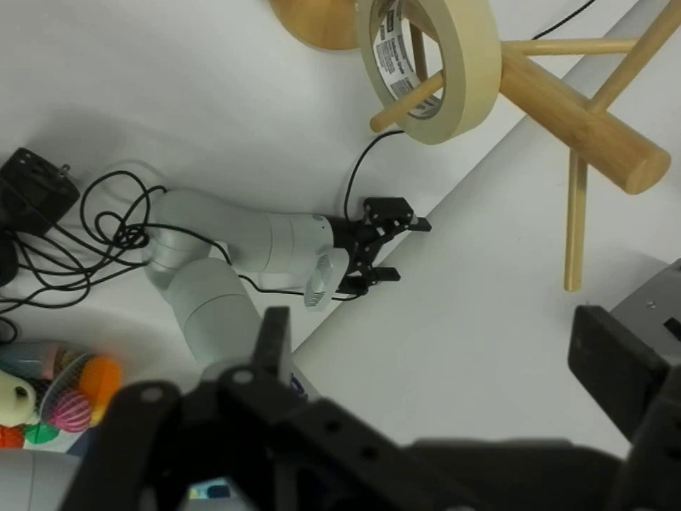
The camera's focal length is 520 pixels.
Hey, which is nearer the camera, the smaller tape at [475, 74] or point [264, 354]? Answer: point [264, 354]
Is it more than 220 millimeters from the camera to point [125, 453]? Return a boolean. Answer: False
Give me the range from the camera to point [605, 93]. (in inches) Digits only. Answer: 9.5
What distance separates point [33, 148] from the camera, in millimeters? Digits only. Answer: 468
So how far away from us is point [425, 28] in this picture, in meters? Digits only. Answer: 0.350
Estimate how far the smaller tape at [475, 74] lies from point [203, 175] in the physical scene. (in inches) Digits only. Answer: 14.0
